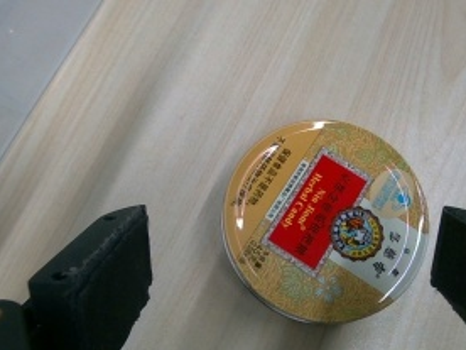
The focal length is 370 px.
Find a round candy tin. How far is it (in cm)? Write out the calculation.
Location: (325, 220)
Opposite edges: (223, 222), (428, 222)
Apparent size = 428 - 223 = 205 px
Physical size ~ 6.9 cm
Distance = focal length * physical size / apparent size = 370 * 6.9 / 205 = 12.5 cm
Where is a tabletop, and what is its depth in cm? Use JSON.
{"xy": [441, 76], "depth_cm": 16.8}
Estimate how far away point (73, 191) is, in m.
0.145
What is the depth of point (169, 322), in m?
0.134
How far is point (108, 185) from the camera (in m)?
0.146
